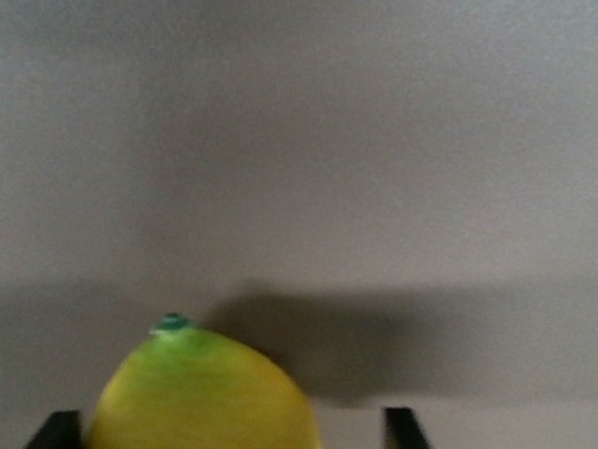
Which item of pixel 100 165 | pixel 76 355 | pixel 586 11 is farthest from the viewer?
pixel 76 355

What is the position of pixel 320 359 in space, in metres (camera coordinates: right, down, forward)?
(0.006, 0.039, 0.176)

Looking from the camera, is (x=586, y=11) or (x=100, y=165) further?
(x=100, y=165)

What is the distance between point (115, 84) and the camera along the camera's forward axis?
142mm

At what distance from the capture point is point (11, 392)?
0.188 m

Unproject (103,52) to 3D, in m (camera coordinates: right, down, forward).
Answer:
(-0.046, -0.041, 0.138)

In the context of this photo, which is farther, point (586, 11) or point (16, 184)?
point (16, 184)

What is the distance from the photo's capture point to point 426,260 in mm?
159

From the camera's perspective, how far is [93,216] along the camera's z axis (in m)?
0.158

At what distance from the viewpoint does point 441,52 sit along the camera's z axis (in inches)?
5.31

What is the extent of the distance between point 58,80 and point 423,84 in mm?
87

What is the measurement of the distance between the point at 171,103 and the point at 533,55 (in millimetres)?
84

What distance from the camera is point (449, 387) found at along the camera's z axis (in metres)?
0.178

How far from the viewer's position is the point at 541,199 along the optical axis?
0.150 m

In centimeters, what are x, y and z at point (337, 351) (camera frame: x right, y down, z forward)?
(1.1, 3.6, 17.4)

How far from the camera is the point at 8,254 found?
0.165 m

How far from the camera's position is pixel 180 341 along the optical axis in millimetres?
152

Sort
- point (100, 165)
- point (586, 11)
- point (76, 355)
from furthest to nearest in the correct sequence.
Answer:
1. point (76, 355)
2. point (100, 165)
3. point (586, 11)

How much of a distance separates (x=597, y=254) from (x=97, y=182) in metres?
0.130

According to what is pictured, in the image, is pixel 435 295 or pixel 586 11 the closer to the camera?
pixel 586 11

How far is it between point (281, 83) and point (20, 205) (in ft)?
0.256

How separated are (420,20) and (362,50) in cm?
1.4

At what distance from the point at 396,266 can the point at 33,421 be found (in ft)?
0.422
